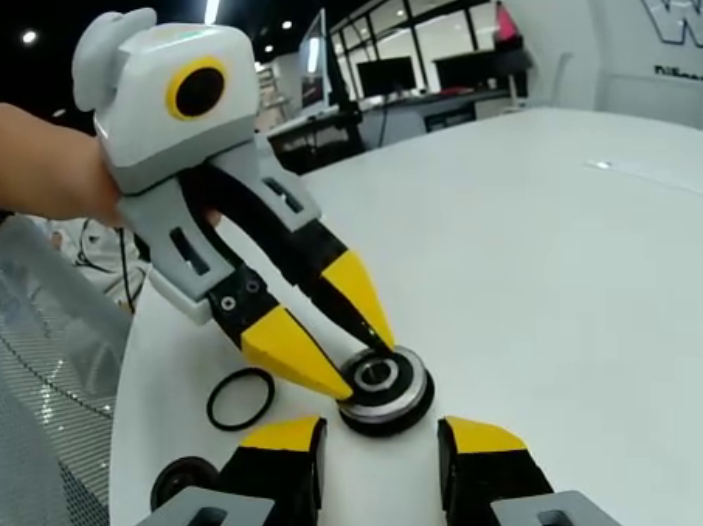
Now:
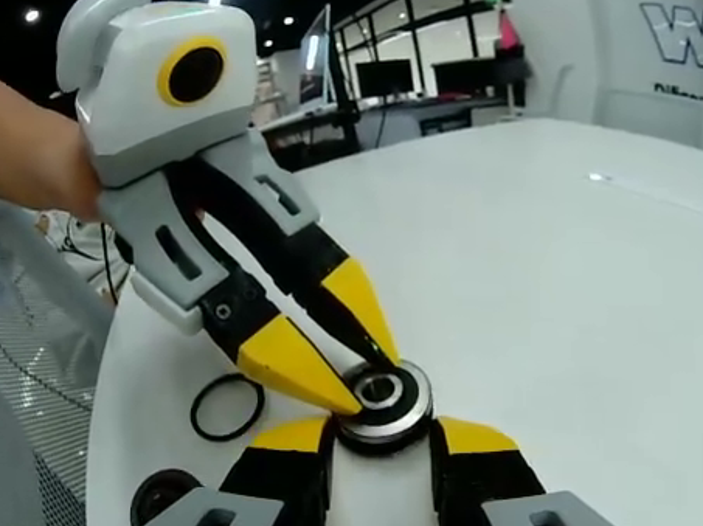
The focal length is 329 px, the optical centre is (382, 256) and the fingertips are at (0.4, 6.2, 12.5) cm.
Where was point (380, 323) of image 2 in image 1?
[377, 311]
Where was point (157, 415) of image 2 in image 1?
[176, 408]
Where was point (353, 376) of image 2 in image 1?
[354, 362]
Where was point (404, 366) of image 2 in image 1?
[400, 352]
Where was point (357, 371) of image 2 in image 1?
[358, 358]
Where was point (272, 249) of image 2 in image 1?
[278, 244]
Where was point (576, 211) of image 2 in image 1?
[575, 199]
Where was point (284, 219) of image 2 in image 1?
[288, 217]
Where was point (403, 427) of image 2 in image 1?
[398, 407]
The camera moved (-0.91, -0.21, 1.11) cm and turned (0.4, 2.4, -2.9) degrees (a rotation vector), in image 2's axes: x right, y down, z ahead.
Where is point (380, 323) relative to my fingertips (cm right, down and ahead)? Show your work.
In image 1: (377, 311)
Lens distortion: small
With the camera's turn undone = (377, 311) rotated by (-0.4, -2.4, 2.9) degrees = (360, 313)
Disparity in x = 360 − 380 = -20 px
Pixels from centre = 360 − 382 = -22 px
Depth = (focal length × move right − pixels from centre × move ahead) / disparity = (329 × (-0.91) − (-22) × 1.11) / (-20) = (-299.39 − (-24.42)) / (-20) = -274.97 / (-20) = 13.7 cm
Right of the camera = (x − centre x) × depth / focal length = (380 − 382) × 13.7 / 329 = -0.1 cm
Down from the camera = (y − centre y) × depth / focal length = (323 − 256) × 13.7 / 329 = 2.8 cm
Offset = (right, down, depth) − fingertips = (-0.1, 2.8, 13.7) − (0.4, 6.2, 12.5) = (-0.5, -3.4, 1.2) cm
Would closing now pinch that exact spot? no
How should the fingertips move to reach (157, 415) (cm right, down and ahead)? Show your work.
In image 1: (176, 408)
Lens distortion: too large to triangulate
Depth ≈ 13.7 cm
Right of the camera ≈ -12.7 cm
Down from the camera ≈ 8.9 cm
Offset = (right, down, depth) − fingertips = (-12.7, 8.9, 13.7) − (0.4, 6.2, 12.5) = (-13.1, 2.7, 1.2) cm
Would closing now pinch that exact spot? no
